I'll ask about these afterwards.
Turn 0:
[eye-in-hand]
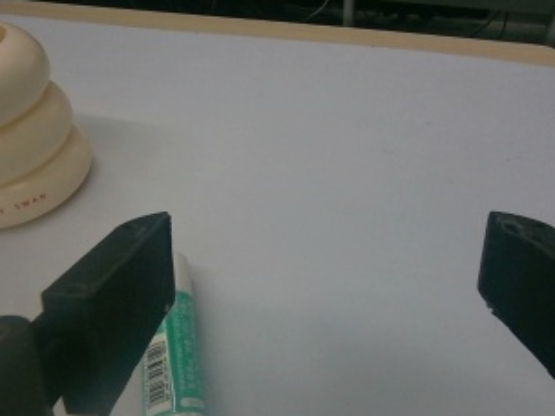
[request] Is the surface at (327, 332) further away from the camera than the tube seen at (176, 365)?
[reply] yep
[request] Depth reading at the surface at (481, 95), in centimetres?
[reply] 33.0
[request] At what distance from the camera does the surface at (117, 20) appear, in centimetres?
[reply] 54.2
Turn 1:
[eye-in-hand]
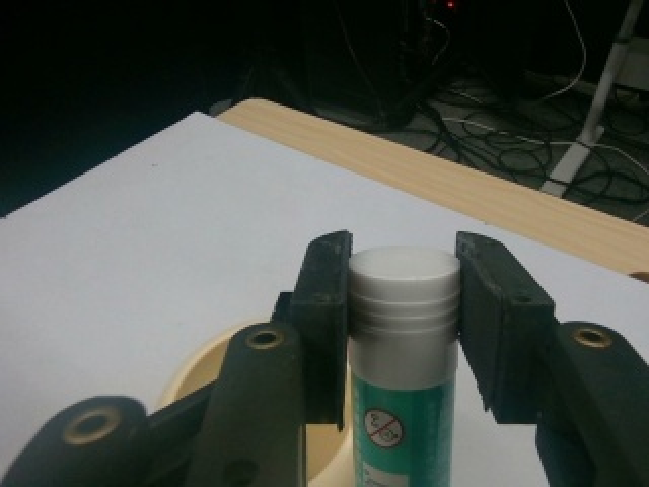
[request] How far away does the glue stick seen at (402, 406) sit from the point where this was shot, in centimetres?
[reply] 8.0
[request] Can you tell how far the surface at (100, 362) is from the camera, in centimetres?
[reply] 33.2
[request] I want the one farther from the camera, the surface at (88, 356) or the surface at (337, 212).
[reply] surface at (337, 212)
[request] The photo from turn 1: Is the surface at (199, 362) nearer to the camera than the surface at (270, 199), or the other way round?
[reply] surface at (199, 362)
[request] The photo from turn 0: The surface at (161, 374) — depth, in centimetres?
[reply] 16.3
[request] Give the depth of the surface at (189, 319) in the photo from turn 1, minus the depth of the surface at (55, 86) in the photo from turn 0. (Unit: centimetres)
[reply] 9.7
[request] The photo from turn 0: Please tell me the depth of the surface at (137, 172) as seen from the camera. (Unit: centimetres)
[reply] 28.9
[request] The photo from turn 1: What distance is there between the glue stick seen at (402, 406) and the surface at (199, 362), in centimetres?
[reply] 15.3
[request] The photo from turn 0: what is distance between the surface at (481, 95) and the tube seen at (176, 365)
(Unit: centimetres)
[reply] 31.5
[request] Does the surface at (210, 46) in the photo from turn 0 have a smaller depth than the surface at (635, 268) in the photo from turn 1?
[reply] nope
